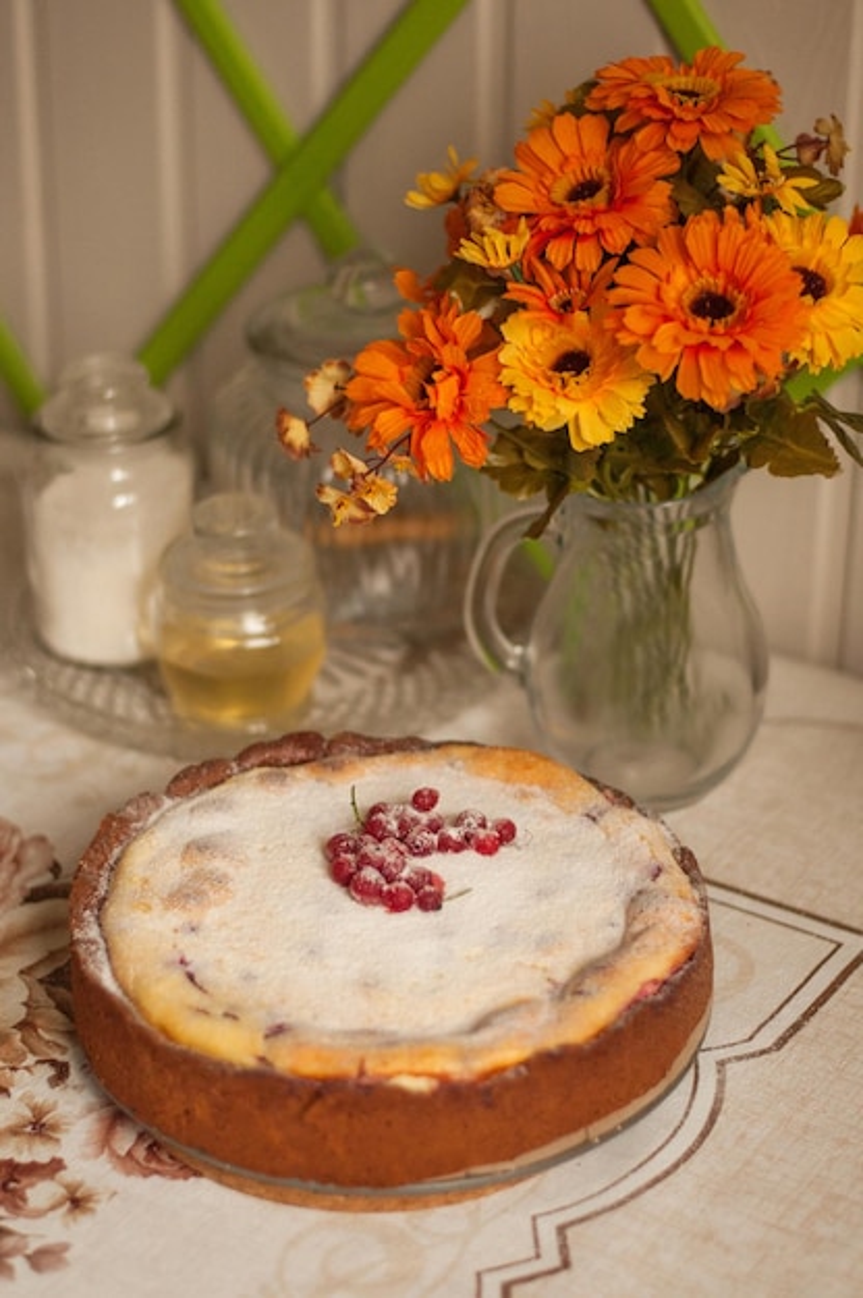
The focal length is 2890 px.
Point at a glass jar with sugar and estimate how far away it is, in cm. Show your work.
Location: (102, 506)
Opposite edges: (86, 664), (119, 357)
Size in pixels = √((119 - 86)² + (664 - 357)²) = 309 px
Actual size ≈ 15.4 cm
Distance = focal length × actual size / size in pixels = 2890 × 15.4 / 309 = 144.0 cm
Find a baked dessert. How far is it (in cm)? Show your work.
Location: (376, 971)
Opposite edges: (77, 965), (706, 965)
Size in pixels = 706 - 77 = 629 px
Actual size ≈ 24.8 cm
Distance = focal length × actual size / size in pixels = 2890 × 24.8 / 629 = 113.9 cm
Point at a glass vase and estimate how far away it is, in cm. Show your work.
Location: (631, 641)
Opposite edges: (561, 509), (710, 786)
Size in pixels = √((710 - 561)² + (786 - 509)²) = 315 px
Actual size ≈ 14.4 cm
Distance = focal length × actual size / size in pixels = 2890 × 14.4 / 315 = 132.1 cm
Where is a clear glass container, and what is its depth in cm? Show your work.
Location: (254, 459)
Opposite edges: (274, 301), (420, 641)
Size in pixels = √((420 - 274)² + (641 - 301)²) = 370 px
Actual size ≈ 19.0 cm
Distance = focal length × actual size / size in pixels = 2890 × 19.0 / 370 = 148.4 cm
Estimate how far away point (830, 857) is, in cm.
130.5
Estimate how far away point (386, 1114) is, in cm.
108.0
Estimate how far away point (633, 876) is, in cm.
118.6
